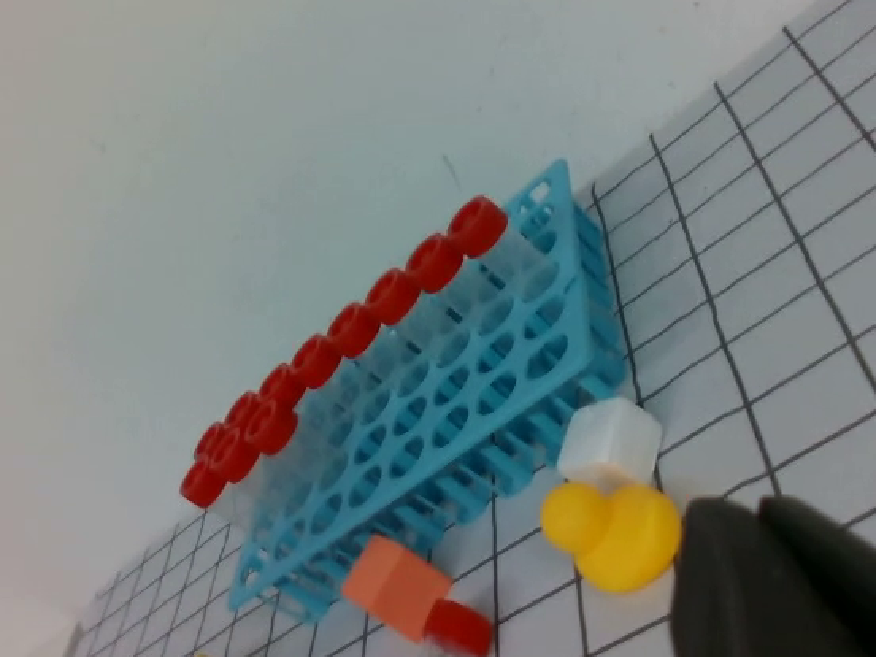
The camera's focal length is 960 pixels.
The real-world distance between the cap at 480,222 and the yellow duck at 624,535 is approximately 16.3 cm.
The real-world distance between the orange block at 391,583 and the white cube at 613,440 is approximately 12.7 cm.
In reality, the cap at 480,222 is 2.7 cm wide.
